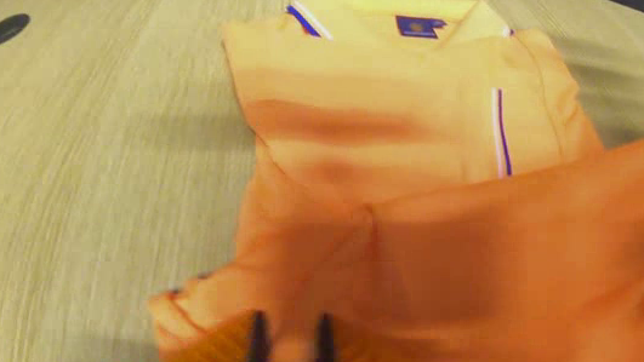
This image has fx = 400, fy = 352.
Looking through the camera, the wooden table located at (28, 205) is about 17.6 centimeters away.
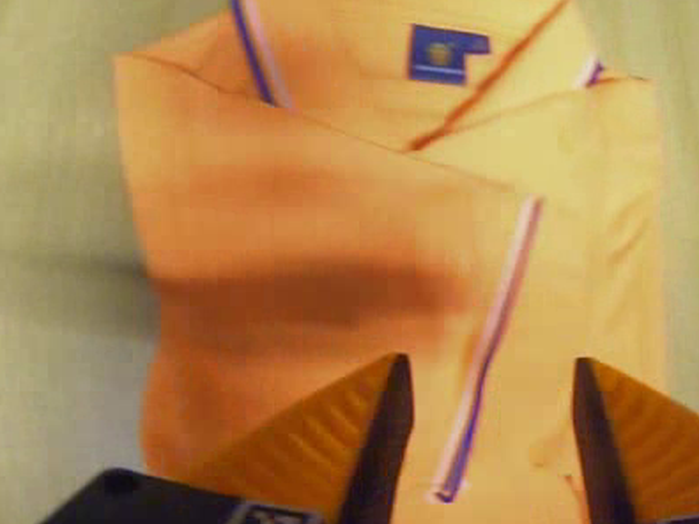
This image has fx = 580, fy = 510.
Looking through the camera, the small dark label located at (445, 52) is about 23.7 centimeters away.
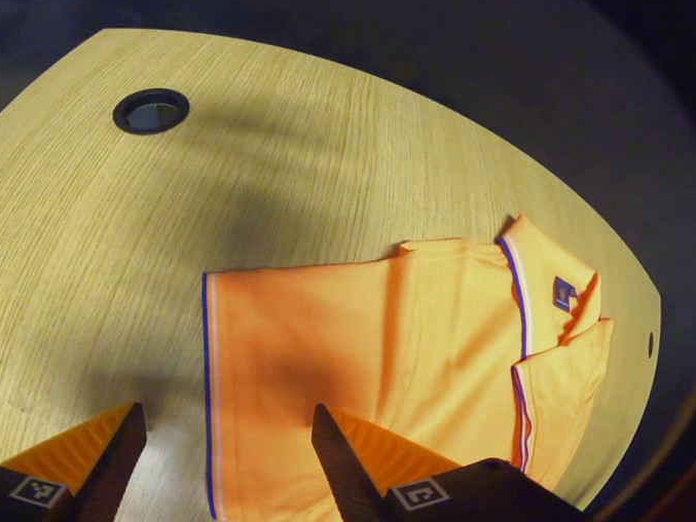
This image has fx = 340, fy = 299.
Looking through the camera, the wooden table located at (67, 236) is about 12.6 centimeters away.
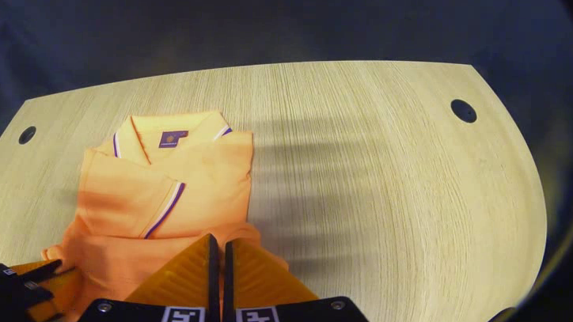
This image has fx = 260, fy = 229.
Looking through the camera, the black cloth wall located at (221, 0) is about 28.7 centimeters away.
